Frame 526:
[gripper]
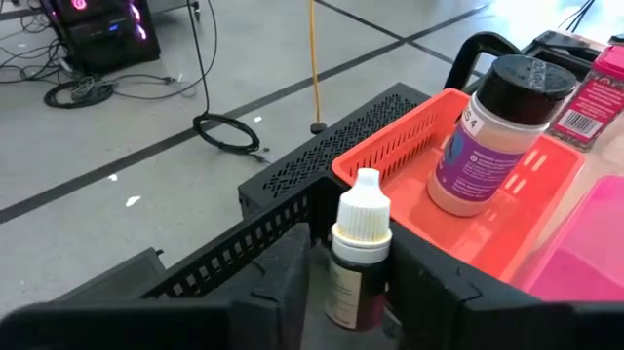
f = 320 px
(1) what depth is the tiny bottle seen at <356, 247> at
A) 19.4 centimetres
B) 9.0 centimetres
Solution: B) 9.0 centimetres
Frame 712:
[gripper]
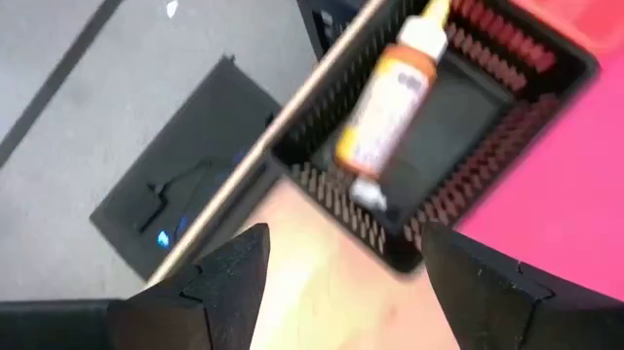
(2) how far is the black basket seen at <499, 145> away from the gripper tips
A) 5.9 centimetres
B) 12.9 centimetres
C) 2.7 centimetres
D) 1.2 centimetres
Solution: B) 12.9 centimetres
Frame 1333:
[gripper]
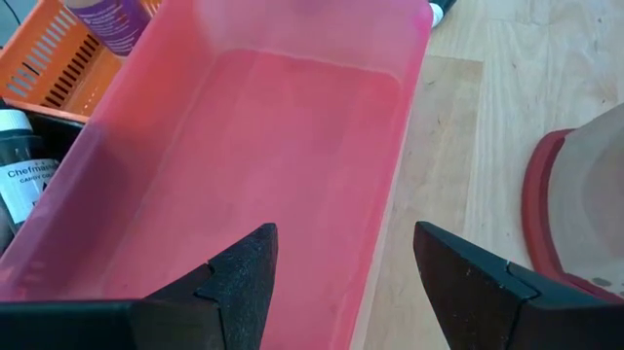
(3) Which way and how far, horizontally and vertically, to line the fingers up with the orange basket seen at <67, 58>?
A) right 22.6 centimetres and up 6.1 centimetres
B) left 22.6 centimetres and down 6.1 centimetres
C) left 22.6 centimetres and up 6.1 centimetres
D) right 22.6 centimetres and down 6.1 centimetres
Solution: C) left 22.6 centimetres and up 6.1 centimetres
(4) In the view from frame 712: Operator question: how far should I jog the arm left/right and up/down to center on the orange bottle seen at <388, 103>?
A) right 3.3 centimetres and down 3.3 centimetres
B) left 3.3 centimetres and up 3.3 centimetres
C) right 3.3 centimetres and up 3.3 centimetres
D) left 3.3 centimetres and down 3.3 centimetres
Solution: C) right 3.3 centimetres and up 3.3 centimetres
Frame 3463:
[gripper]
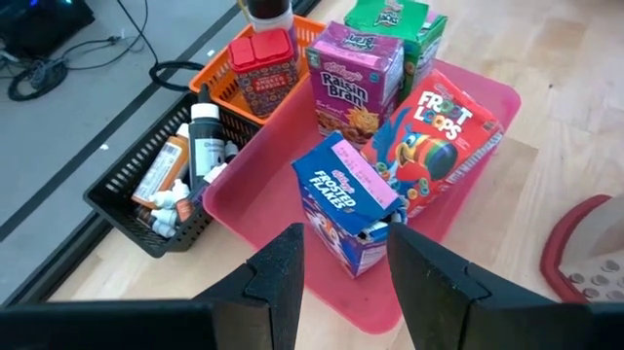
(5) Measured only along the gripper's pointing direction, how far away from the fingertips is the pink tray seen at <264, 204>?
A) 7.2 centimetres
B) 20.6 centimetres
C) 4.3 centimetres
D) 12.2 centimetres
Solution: B) 20.6 centimetres
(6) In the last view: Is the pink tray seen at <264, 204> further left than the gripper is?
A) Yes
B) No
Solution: A) Yes
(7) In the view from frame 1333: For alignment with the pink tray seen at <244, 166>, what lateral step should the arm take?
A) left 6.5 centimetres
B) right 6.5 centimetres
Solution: A) left 6.5 centimetres
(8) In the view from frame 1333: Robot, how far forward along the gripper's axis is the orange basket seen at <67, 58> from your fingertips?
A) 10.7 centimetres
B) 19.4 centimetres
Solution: B) 19.4 centimetres
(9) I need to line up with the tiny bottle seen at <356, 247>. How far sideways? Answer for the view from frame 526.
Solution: Right 0.2 centimetres.
